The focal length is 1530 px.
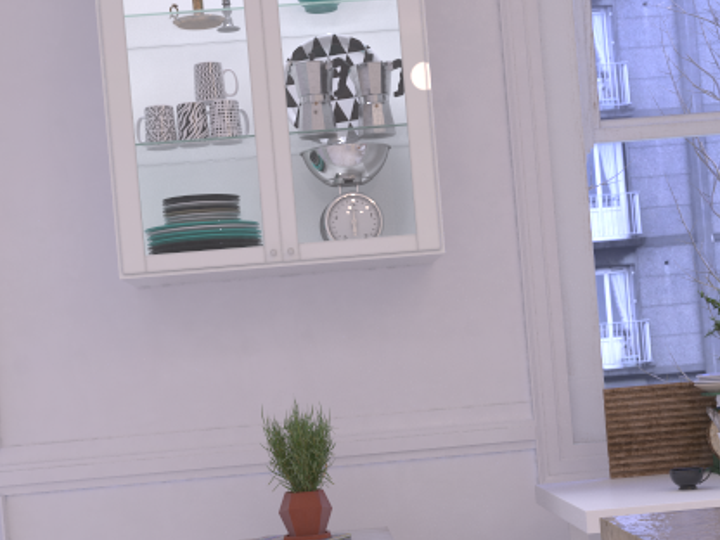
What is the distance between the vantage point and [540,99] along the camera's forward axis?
4332 mm

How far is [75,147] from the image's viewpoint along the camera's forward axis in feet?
14.0

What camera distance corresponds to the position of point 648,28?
451 centimetres

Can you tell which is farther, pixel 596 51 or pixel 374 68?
pixel 596 51

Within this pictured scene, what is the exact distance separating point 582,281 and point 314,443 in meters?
1.03

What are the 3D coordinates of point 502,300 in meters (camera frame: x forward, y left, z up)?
(4.29, -0.40, -0.09)

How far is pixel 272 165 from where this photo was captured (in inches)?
153

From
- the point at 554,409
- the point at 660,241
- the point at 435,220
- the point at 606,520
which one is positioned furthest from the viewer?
the point at 660,241

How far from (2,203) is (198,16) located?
31.9 inches

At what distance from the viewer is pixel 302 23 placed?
3922 millimetres

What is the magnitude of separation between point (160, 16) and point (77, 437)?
3.84 feet

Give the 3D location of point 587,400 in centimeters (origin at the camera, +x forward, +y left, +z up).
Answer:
(432, -65, -37)

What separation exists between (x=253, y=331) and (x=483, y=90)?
93 centimetres

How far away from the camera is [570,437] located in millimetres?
4278

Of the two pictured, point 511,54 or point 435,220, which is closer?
point 435,220

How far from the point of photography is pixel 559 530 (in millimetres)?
4260

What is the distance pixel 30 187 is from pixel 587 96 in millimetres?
1601

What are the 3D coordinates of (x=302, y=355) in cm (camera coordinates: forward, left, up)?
(426, 16, -24)

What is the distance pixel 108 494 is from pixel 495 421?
1.09 metres

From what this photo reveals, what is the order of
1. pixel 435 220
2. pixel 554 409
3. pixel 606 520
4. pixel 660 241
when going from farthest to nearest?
pixel 660 241, pixel 554 409, pixel 435 220, pixel 606 520

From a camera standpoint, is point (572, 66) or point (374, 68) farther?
point (572, 66)

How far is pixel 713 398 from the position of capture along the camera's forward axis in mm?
3988

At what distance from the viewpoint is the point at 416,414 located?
14.0ft
